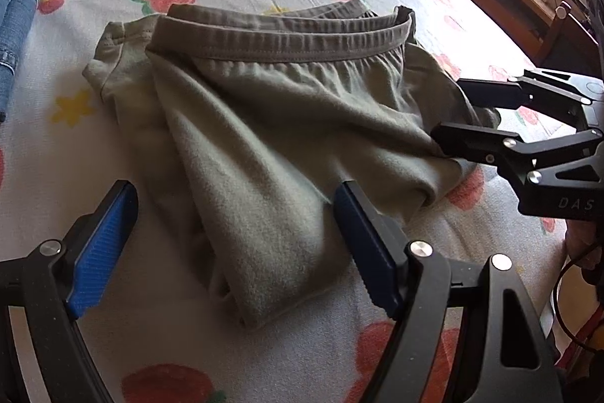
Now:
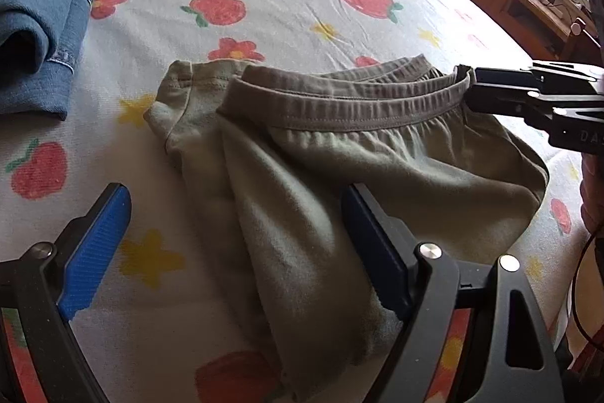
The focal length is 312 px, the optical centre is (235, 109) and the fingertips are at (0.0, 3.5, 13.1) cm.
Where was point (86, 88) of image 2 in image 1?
[26, 87]
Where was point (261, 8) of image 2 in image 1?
out of view
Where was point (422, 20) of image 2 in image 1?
[393, 1]
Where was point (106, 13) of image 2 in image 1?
[54, 7]
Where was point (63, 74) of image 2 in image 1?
[1, 74]
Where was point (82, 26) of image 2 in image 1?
[25, 23]
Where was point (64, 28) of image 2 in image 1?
[2, 28]
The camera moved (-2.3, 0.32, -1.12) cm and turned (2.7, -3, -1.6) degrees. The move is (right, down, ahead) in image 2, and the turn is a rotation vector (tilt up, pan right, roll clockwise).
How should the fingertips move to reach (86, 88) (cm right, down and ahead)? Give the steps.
Same point in image 1: (26, 87)
Lens distortion: too large to triangulate
Depth by eye ~ 15.8 cm
Right of the camera ~ -8.2 cm
Down from the camera ~ -1.2 cm
From the fingertips = (right, down, depth) - fingertips = (-8.2, -1.2, 15.8) - (0.0, 3.5, 13.1) = (-8.2, -4.7, 2.7) cm
Would the fingertips close on that exact spot? no
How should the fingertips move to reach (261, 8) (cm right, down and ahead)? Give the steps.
Same point in image 1: out of view, so can't triangulate
Depth by eye ~ 23.4 cm
Right of the camera ~ 2.0 cm
Down from the camera ~ -7.9 cm
From the fingertips = (right, down, depth) - fingertips = (2.0, -7.9, 23.4) - (0.0, 3.5, 13.1) = (2.0, -11.4, 10.3) cm
Would the fingertips close on that exact spot? no
